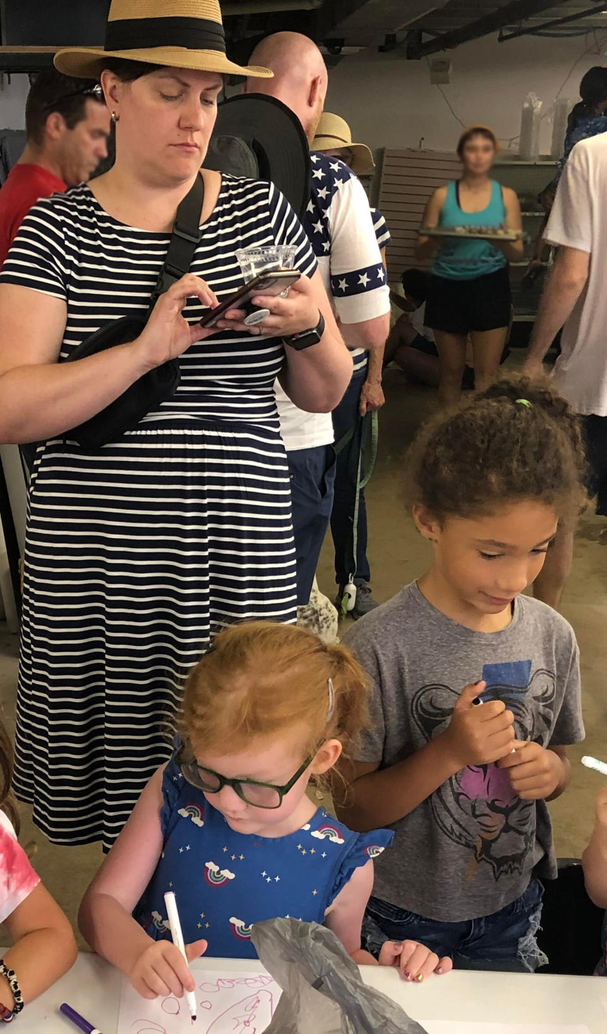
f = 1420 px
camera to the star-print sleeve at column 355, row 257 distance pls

Approximately 261cm

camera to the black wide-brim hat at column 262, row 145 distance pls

Approximately 225cm

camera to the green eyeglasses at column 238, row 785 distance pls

Approximately 162cm

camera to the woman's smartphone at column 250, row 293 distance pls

Approximately 182cm

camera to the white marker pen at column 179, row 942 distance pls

Approximately 150cm

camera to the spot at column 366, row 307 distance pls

Approximately 267cm

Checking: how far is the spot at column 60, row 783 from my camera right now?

Approximately 208cm

